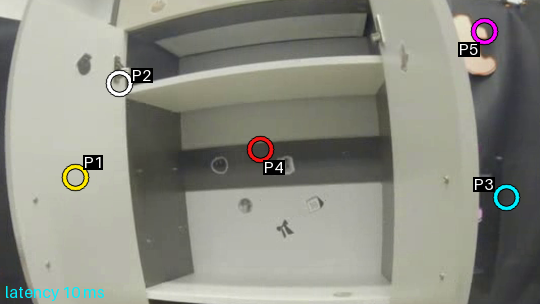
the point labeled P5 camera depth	0.981 m.
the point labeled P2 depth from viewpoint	0.560 m.
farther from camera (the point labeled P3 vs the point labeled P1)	The point labeled P3.
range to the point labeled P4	0.838 m.
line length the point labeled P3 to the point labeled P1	1.218 m.
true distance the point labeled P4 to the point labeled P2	0.404 m.
